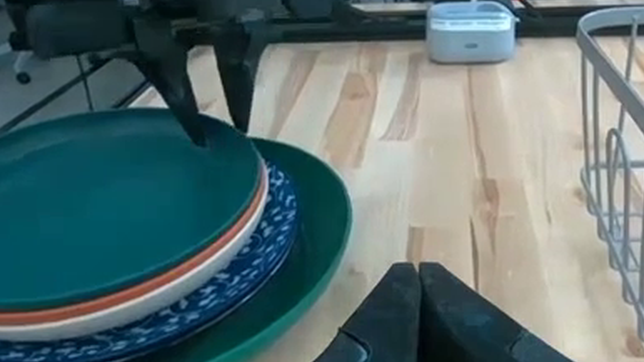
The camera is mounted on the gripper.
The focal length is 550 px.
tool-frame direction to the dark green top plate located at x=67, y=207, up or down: down
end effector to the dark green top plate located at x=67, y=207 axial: 21 cm
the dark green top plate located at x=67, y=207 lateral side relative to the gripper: left
